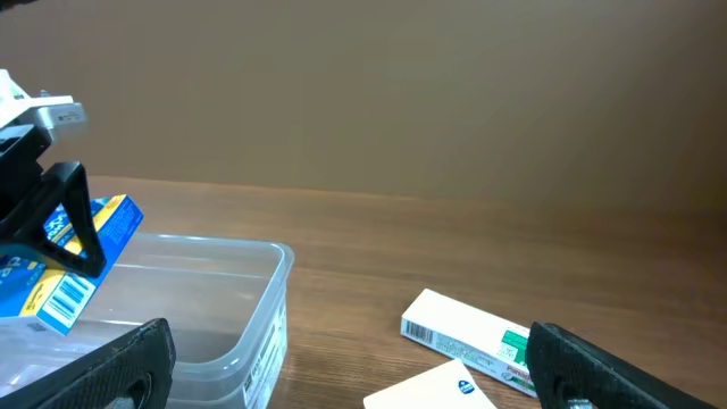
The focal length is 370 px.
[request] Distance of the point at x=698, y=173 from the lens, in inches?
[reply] The point at x=698, y=173 sits about 21.9 inches away.
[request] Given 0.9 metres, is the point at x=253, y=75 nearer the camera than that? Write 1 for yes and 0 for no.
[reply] 1
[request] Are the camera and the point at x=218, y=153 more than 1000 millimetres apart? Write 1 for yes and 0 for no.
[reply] 0
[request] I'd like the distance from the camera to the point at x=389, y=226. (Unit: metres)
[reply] The depth is 0.536 metres.
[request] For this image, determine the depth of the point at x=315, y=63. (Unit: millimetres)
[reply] Approximately 562 millimetres.
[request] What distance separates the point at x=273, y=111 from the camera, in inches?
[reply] Roughly 23.8 inches from the viewpoint.
